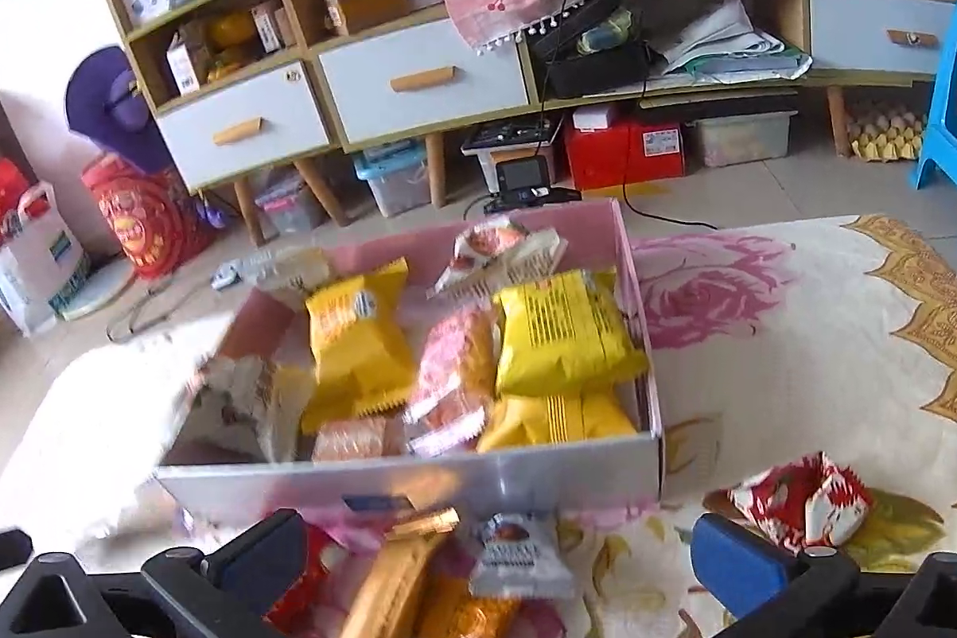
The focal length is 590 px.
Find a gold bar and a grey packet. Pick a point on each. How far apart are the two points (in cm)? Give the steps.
Gold bar: at (391, 596), depth ~ 21.8 cm
Grey packet: at (523, 552), depth ~ 22.1 cm
Gap in the image plane ~ 5.5 cm
Depth gap = 22.1 - 21.8 = 0.3 cm
Total distance = sqrt(gap in the image plane**2 + depth gap**2) = sqrt(5.5**2 + 0.3**2) = 5.5 cm
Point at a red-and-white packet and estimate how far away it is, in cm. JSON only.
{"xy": [800, 502], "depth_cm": 20.9}
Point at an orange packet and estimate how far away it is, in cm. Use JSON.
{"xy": [463, 624], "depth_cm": 21.3}
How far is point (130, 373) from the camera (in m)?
0.43
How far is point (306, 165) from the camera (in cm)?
112.9
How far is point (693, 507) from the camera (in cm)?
24.3
